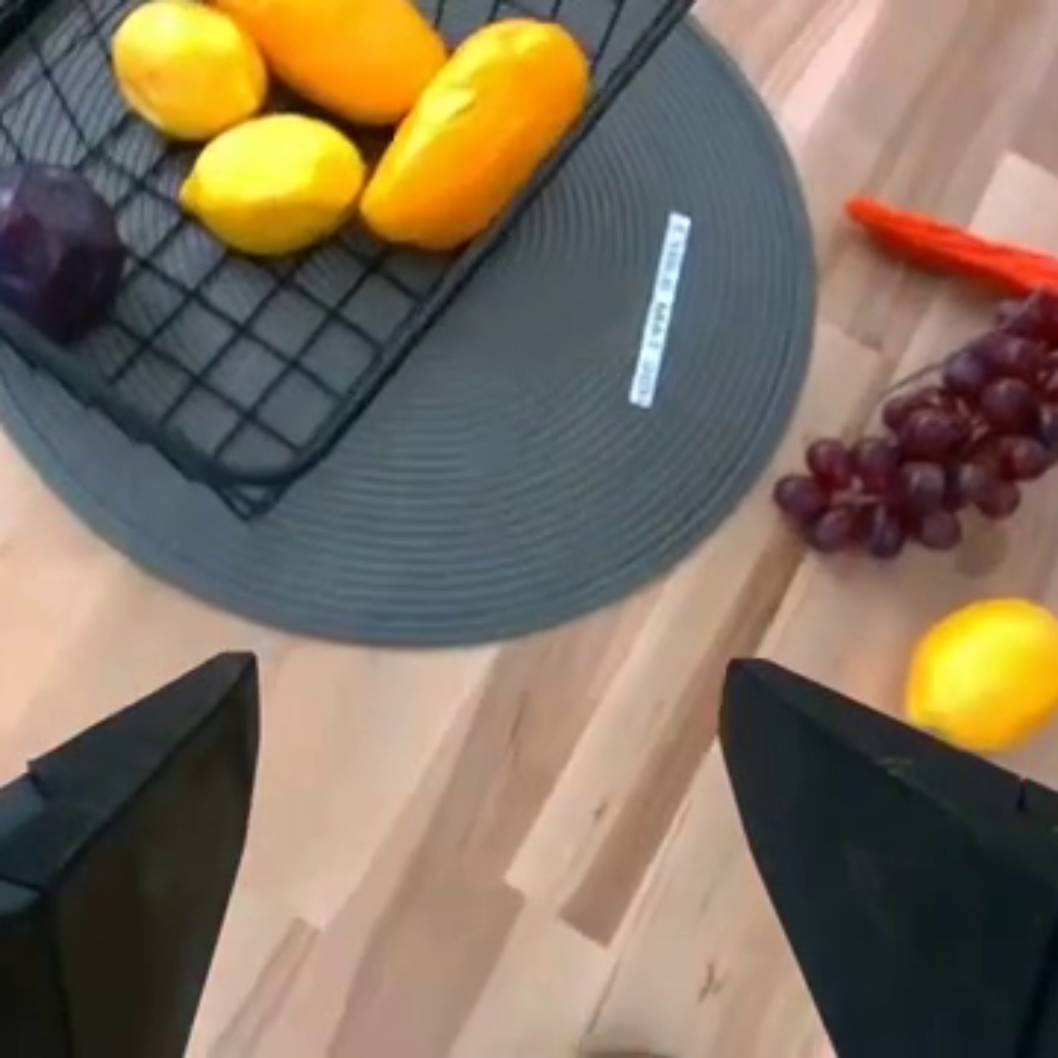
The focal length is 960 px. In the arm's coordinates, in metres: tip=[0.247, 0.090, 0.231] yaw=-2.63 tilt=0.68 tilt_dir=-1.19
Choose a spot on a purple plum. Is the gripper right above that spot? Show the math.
Purple plum: at (30, 248)
Where the gripper would land: (382, 807)
Error right in the picture ≈ -0.129 m
Error up in the picture ≈ 0.183 m
Picture right, in the arm's axes = (cos(yaw), sin(yaw)) = (cos(-2.63), sin(-2.63)) = (-0.872, -0.490)
Picture up, in the arm's axes = (-sin(yaw), cos(yaw)) = (0.490, -0.872)
Move = error right × picture right + error up × picture up = -0.129 × (-0.872, -0.490) + 0.183 × (0.490, -0.872) = (0.202, -0.096) m
Target = tip + move = (0.247, 0.090) + (0.202, -0.096) = (0.449, -0.006) m
Length of the move = √(0.202² + (-0.096)²) = 0.224 m
Lined up (within 0.02 m)? 0.224 ≥ 0.02, so no
